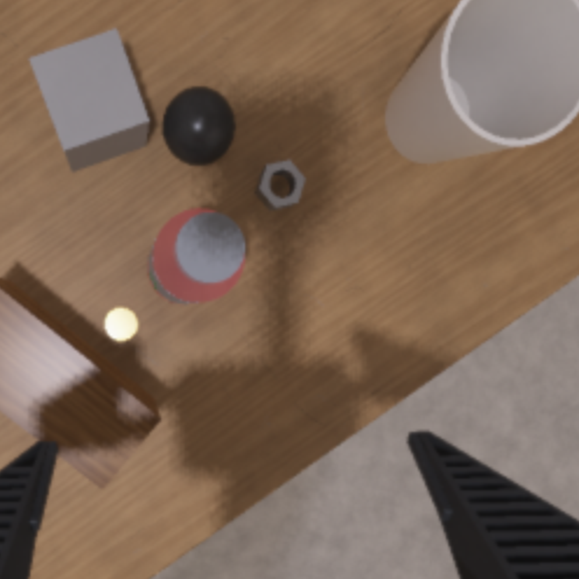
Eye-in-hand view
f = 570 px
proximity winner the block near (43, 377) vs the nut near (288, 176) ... The block.
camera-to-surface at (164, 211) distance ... 14.2 inches.
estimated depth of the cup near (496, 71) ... 15.4 inches.
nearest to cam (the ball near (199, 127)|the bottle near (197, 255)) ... The bottle.
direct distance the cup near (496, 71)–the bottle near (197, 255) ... 9.4 inches.
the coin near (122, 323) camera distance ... 13.7 inches.
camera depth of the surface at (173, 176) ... 14.3 inches.
